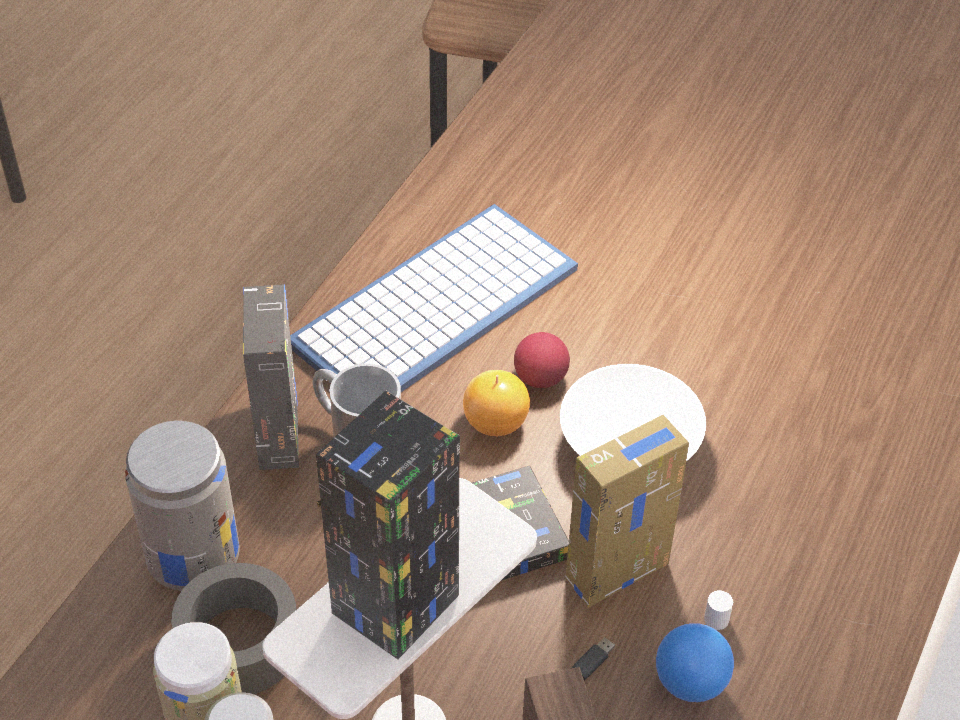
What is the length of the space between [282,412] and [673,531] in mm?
377

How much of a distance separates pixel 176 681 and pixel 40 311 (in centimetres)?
163.3

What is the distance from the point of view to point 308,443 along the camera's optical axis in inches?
62.83

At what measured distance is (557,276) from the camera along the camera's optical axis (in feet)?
5.703

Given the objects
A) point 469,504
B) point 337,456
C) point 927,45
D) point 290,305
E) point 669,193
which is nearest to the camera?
point 337,456

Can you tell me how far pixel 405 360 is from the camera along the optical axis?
1648mm

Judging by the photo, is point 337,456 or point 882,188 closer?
point 337,456

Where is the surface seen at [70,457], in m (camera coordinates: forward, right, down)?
(2.550, -0.644, 0.153)

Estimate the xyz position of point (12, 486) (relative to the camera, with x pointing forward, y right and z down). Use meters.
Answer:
(2.511, -0.724, 0.196)

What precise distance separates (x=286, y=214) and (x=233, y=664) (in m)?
1.734

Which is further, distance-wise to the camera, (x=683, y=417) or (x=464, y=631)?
(x=683, y=417)

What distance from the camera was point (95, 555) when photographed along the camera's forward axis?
242.6 cm

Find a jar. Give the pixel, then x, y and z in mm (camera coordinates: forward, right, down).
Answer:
(194, 670), at (1254, -221, 240)

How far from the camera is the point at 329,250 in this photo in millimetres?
2871

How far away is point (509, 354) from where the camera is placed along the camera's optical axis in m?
1.679

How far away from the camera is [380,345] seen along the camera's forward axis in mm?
1662

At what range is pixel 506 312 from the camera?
1.702m

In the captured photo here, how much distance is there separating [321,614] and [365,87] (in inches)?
82.72
